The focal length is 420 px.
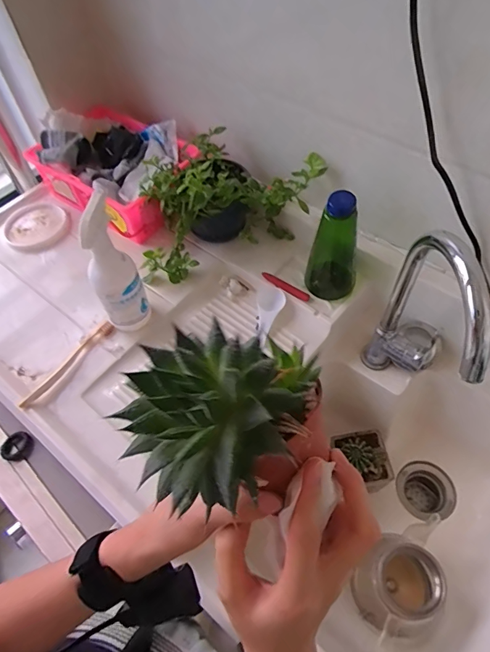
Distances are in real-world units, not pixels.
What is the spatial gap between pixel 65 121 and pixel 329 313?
0.65 meters

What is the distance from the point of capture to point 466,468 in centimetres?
81.6

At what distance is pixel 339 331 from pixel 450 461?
1.195 feet

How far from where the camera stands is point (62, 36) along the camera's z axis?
2.802 ft

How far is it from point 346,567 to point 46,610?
9.61 inches

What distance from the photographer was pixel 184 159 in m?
0.80

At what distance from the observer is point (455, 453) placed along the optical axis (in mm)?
828

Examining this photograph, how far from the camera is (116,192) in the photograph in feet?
2.67

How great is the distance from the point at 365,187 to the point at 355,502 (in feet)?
1.85

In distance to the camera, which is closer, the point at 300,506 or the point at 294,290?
the point at 300,506

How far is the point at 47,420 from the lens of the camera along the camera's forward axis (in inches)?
25.31

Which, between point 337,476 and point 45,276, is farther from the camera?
point 45,276

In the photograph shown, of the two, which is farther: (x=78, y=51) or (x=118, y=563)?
(x=78, y=51)

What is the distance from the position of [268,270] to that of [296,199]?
0.455ft

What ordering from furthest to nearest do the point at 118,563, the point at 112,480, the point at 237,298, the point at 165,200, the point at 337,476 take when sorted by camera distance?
the point at 237,298
the point at 165,200
the point at 112,480
the point at 118,563
the point at 337,476

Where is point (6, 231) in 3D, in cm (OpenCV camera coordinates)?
(-48.9, -19.4, 86.6)

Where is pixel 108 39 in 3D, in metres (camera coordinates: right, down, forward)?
(-0.301, -0.633, 0.930)

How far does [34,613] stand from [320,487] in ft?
0.86

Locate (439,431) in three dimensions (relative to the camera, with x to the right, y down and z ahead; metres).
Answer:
(0.389, 0.210, 0.844)

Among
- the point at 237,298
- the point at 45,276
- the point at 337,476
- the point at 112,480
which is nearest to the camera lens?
the point at 337,476

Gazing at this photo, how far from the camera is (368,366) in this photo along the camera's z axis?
75.7 cm

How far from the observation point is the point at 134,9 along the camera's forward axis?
932 millimetres

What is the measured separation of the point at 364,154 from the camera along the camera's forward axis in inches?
26.11
